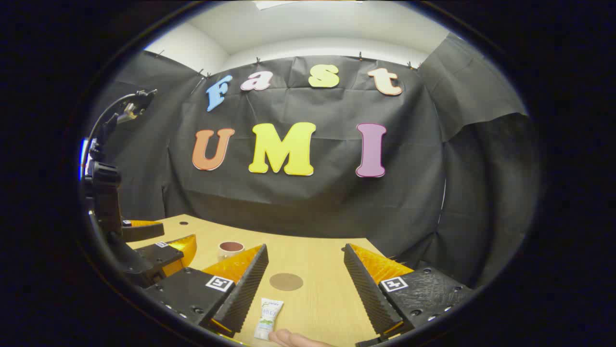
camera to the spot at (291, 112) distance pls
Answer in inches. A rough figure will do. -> 33 in
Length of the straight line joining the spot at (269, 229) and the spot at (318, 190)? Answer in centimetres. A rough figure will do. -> 35 cm
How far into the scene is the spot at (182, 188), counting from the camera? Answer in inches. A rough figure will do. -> 32 in
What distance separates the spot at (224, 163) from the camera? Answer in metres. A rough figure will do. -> 0.81 m
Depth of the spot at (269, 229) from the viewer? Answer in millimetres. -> 753 mm
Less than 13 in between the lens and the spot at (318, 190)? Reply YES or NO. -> NO
